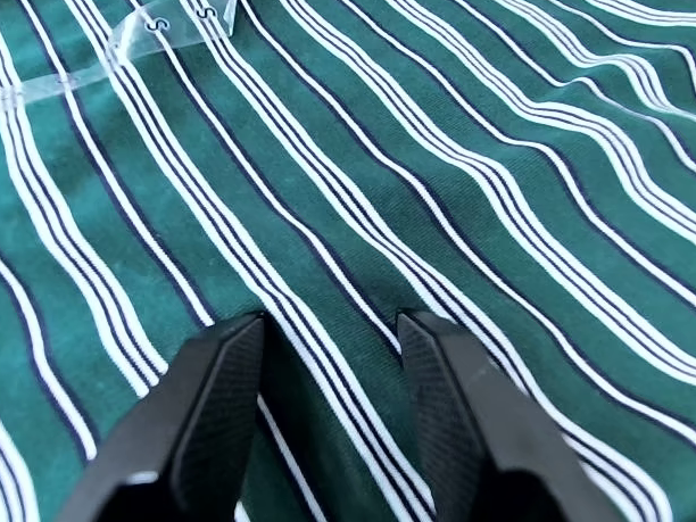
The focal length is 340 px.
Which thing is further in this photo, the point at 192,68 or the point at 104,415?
the point at 192,68

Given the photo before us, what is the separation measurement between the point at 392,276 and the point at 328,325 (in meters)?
0.03

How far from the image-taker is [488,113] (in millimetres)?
133

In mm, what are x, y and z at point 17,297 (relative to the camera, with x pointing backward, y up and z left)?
(-95, -10, 93)

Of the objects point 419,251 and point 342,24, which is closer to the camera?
point 419,251

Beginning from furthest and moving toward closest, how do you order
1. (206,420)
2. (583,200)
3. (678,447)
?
(583,200), (678,447), (206,420)

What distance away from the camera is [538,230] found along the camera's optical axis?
0.11m

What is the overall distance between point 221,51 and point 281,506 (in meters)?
0.15

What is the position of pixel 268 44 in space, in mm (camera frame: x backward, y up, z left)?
(-141, 86, 31)

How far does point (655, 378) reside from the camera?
88 millimetres

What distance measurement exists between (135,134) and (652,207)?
0.17 meters

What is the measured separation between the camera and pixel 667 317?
9.8 cm

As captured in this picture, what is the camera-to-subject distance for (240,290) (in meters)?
0.10

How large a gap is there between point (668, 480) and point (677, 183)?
0.296 feet

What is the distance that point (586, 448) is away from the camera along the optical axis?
0.269 ft

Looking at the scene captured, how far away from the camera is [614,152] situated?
0.388 feet

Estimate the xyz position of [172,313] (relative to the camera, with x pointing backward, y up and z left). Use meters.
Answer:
(-0.095, -0.015, 0.049)

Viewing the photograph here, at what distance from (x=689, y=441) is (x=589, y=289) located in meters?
0.04

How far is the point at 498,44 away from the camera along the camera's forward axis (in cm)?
14.7

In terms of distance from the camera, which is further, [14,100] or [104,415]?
[14,100]

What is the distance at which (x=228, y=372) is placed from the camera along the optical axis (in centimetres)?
7.0

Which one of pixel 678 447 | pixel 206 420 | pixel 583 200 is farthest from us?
pixel 583 200

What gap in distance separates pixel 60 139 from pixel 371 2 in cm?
13.2
